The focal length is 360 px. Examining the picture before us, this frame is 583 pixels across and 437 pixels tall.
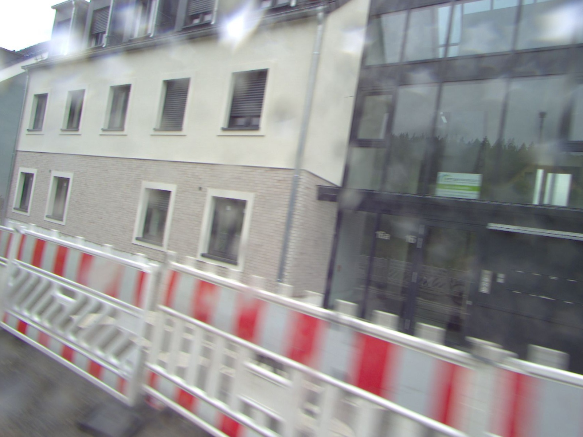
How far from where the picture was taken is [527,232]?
6.29m

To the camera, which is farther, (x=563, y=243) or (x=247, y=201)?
(x=247, y=201)

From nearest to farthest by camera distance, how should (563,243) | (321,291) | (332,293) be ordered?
(563,243), (321,291), (332,293)

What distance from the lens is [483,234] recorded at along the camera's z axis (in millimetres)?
6821

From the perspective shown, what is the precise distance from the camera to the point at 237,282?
7.76 m

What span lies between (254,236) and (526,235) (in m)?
5.27

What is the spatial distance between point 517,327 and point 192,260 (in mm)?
6889

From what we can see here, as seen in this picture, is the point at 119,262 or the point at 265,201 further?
the point at 119,262

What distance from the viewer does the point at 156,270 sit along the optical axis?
923 centimetres

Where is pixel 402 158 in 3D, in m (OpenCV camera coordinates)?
(3.90, -2.01, 12.53)

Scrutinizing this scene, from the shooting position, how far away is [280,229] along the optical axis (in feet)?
24.0

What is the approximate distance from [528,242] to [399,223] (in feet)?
15.8

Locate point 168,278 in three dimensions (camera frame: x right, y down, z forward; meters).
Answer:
(-3.02, 1.41, 8.93)

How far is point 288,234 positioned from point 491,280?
13.1 feet

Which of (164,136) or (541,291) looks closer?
(541,291)

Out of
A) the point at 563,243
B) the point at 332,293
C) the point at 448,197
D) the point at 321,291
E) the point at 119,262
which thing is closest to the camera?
the point at 563,243

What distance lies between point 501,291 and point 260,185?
5136 mm

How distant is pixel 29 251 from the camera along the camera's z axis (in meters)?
3.55

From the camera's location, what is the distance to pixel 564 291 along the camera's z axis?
6027 mm

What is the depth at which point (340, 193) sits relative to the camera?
7.42m

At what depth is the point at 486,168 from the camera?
9.61 metres

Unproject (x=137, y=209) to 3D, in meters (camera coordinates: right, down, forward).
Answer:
(-4.16, -0.23, 9.91)

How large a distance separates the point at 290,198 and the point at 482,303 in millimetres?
4194
